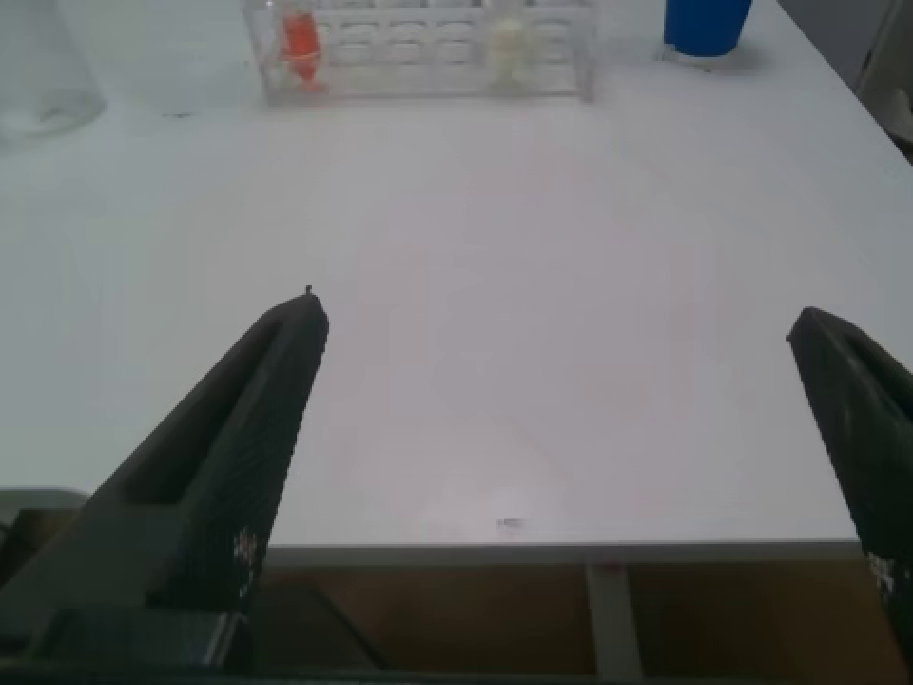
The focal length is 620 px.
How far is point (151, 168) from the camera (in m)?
0.396
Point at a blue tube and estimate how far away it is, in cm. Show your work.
Location: (695, 35)
Edge pixels: (666, 28), (742, 28)
Size in the image = 742 - 666 = 76 px
Real size ≈ 5.6 cm
Depth = focal length · real size / size in the image = 620 · 5.6 / 76 = 45.7 cm
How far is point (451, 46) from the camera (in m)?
0.443
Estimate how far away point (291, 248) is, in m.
0.344
